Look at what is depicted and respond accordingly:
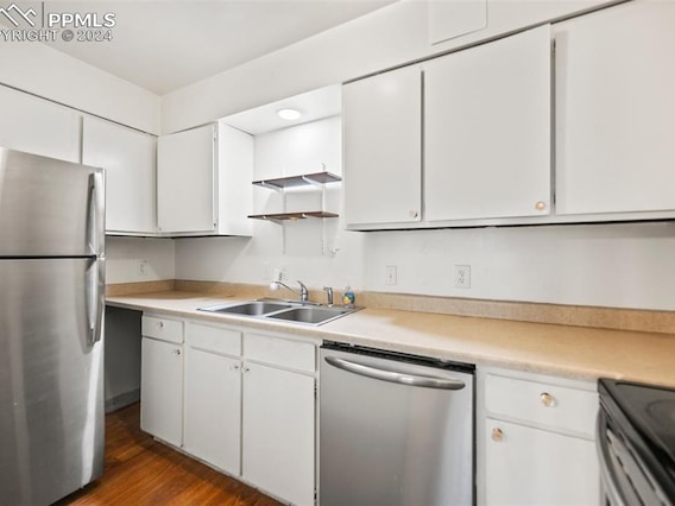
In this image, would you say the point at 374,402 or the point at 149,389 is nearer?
the point at 374,402

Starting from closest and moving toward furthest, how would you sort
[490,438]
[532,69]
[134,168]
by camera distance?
1. [490,438]
2. [532,69]
3. [134,168]

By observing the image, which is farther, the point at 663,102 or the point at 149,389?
the point at 149,389

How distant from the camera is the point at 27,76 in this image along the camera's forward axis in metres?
1.98

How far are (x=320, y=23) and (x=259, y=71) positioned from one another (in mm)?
536

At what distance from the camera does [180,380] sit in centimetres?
191

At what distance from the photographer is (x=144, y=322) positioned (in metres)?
2.10

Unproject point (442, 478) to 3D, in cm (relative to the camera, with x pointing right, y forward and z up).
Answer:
(37, 111, -79)

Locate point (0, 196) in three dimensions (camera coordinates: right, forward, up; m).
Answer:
(-1.42, 1.39, 0.24)

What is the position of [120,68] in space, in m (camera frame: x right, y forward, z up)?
(-1.55, 2.33, 1.32)

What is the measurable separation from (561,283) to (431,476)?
104 cm

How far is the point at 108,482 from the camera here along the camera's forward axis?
5.79 ft

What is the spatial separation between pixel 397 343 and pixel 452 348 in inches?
7.8

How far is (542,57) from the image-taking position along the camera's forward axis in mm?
1257

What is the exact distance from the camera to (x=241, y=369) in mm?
1649

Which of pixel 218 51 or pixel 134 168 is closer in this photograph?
pixel 218 51

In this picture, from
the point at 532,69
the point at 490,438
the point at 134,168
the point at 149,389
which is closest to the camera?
the point at 490,438

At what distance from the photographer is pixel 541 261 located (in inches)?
59.7

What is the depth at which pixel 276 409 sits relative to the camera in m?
1.53

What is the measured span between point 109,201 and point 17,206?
0.92m

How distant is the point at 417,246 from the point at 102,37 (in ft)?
7.54

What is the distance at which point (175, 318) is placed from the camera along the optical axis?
6.31ft

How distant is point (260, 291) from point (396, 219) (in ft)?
4.37
